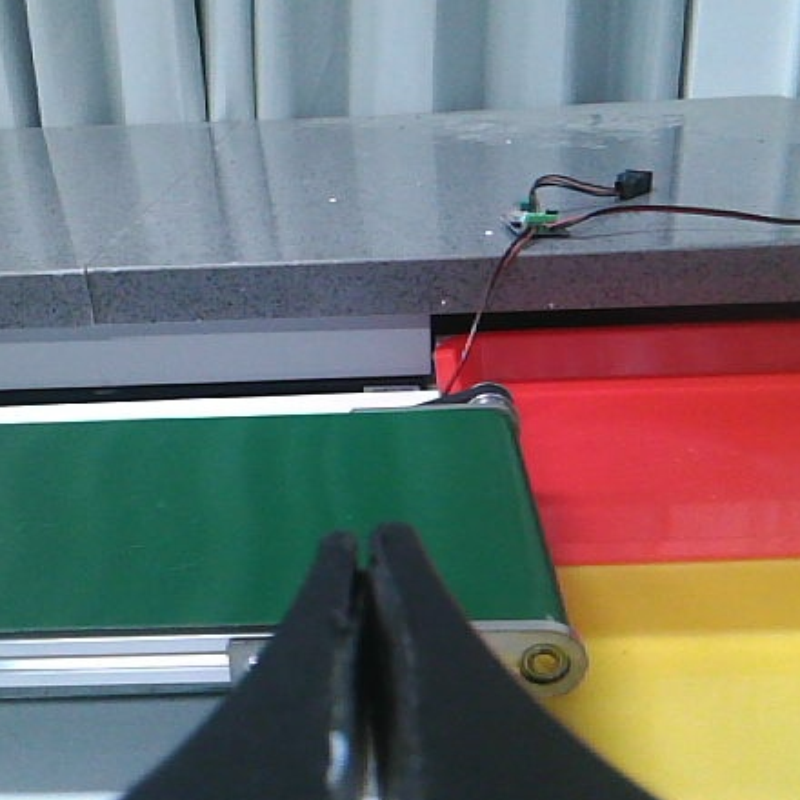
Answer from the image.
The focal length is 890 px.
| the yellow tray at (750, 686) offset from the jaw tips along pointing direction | 18.3 centimetres. |
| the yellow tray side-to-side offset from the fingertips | Right 14.6 centimetres. |
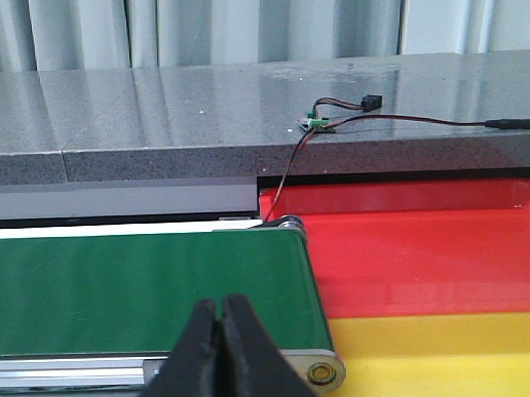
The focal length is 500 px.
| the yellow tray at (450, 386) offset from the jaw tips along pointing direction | 18.2 centimetres. |
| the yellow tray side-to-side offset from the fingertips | Right 15.4 centimetres. |
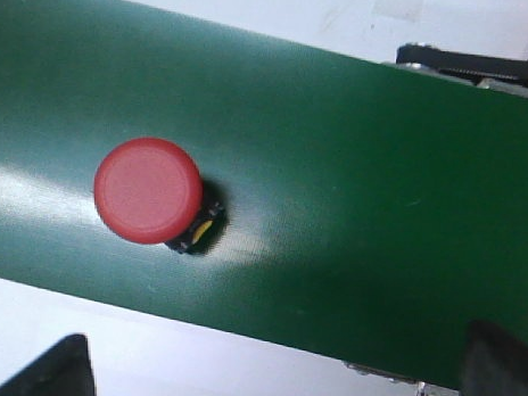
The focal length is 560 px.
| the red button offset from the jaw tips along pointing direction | 8.5 centimetres. |
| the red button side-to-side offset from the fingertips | Left 4.6 centimetres. |
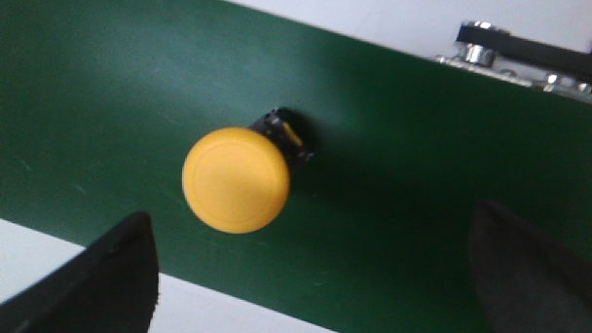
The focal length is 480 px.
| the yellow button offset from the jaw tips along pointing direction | 4.9 centimetres. |
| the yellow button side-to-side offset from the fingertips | Left 2.9 centimetres. |
